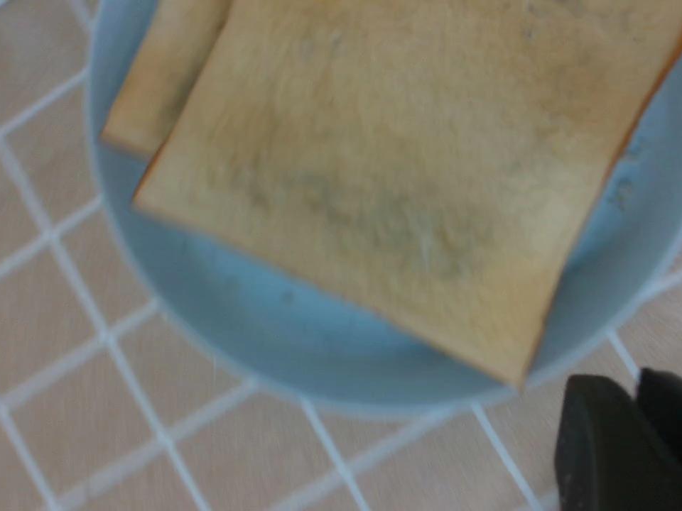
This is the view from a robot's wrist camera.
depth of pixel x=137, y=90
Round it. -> 19 cm.
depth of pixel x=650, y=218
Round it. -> 18 cm.
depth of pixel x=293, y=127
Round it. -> 18 cm.
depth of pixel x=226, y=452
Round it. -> 23 cm.
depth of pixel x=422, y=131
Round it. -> 18 cm.
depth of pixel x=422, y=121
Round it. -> 18 cm.
